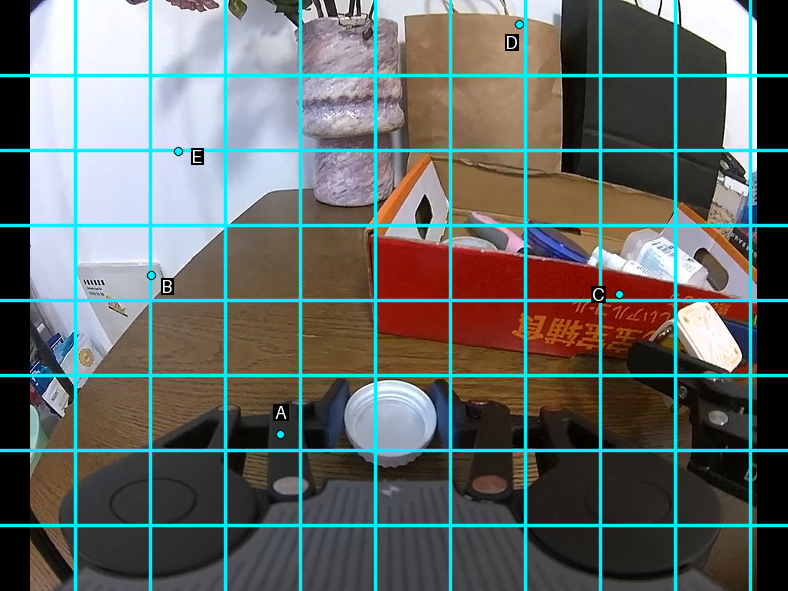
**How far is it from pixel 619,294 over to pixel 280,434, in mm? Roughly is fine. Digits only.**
174

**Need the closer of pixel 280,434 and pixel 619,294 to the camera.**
pixel 280,434

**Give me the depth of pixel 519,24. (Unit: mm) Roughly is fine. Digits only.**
286

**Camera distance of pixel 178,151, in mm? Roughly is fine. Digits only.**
481

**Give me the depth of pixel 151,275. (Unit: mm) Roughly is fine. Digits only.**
642

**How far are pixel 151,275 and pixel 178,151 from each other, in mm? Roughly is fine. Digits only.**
315

